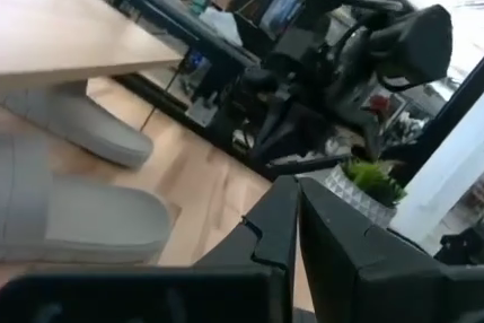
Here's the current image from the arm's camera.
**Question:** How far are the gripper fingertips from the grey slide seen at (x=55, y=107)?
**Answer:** 33.9 cm

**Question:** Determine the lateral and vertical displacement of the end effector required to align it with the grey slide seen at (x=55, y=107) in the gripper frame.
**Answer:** left by 22.0 cm, then down by 5.1 cm

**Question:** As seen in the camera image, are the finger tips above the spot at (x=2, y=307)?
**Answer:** yes

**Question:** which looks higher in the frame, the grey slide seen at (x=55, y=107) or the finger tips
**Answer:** the grey slide seen at (x=55, y=107)

